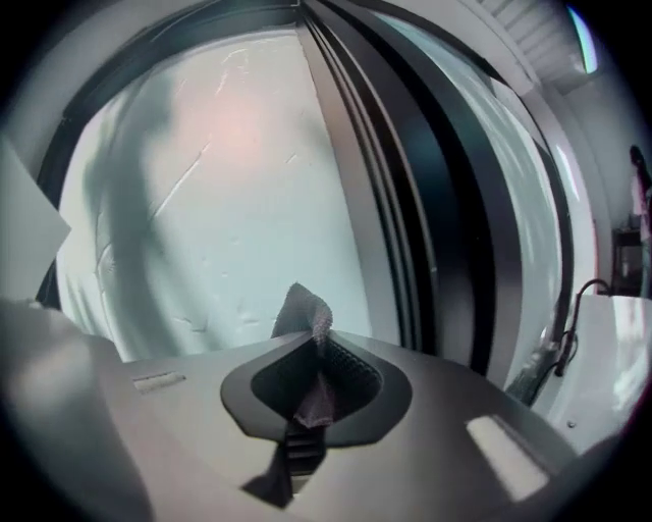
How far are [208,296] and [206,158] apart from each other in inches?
5.81

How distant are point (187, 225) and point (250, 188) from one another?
0.248 feet

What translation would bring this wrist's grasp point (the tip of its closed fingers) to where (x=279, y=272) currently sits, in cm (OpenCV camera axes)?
(-3.3, -4.1, 2.8)

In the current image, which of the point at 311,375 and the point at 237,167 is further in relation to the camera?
the point at 237,167

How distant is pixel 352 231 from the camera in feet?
0.47

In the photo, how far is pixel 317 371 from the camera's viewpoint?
0.10m

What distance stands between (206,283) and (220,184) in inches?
3.93

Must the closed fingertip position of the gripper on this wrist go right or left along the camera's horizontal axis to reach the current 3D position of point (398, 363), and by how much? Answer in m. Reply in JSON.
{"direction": "right", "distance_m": 0.044}

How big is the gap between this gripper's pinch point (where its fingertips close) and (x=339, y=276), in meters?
0.05

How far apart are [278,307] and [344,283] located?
6.5cm

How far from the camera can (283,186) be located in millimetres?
136

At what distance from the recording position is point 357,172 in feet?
0.45

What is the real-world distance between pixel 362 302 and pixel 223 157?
0.21m

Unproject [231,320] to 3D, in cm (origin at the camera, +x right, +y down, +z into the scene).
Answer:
(-8.8, 5.9, 12.8)

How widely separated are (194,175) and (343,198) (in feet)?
0.54

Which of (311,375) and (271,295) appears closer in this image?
(311,375)

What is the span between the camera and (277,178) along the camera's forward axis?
0.446 feet

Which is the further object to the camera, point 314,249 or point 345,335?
point 314,249

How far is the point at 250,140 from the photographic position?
0.13 metres

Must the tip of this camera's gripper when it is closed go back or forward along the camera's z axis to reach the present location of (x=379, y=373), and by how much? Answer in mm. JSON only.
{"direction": "back", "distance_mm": 48}

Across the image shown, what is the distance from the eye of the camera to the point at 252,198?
13.3cm

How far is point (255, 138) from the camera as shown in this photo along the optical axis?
0.437 feet

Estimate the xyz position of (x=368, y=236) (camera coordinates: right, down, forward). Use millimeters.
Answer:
(41, -22, 142)

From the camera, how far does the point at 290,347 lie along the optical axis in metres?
0.08

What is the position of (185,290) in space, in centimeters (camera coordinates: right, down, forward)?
(-14.0, 3.2, 12.2)
